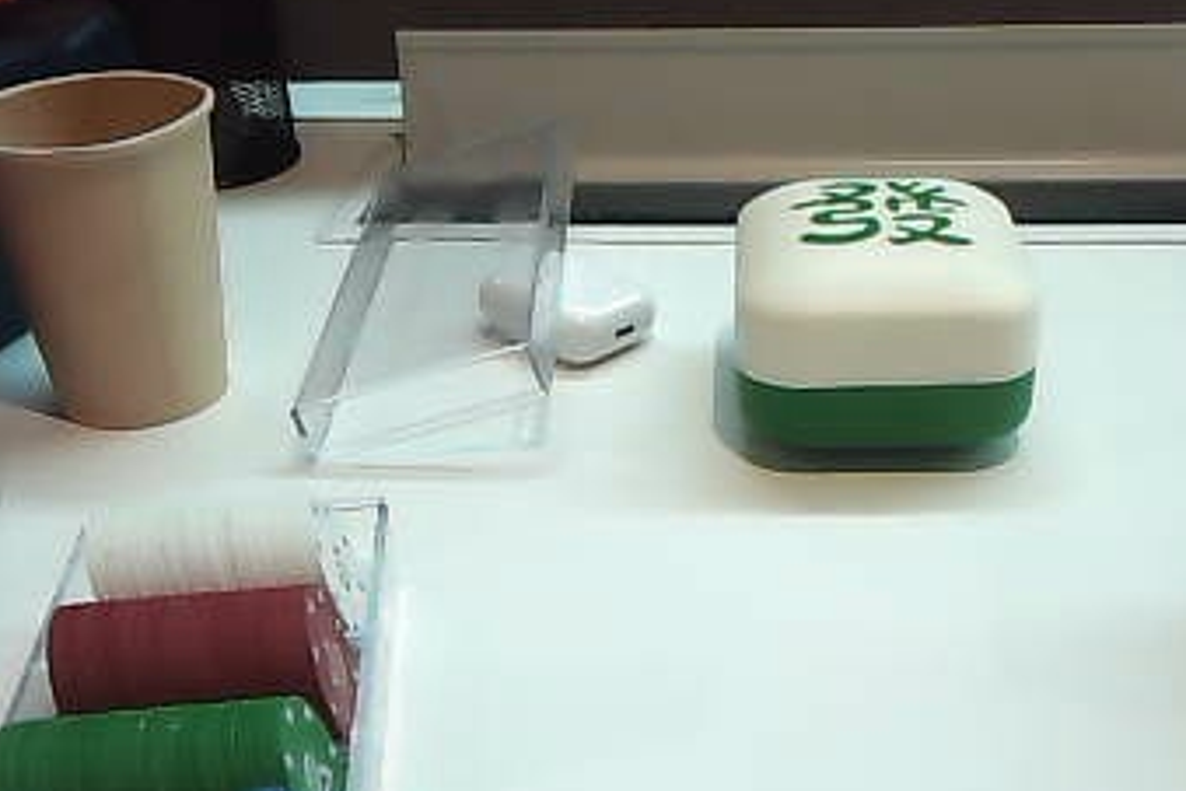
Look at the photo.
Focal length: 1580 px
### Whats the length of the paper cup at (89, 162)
10.9 cm.

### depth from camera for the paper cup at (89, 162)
44.5 cm.

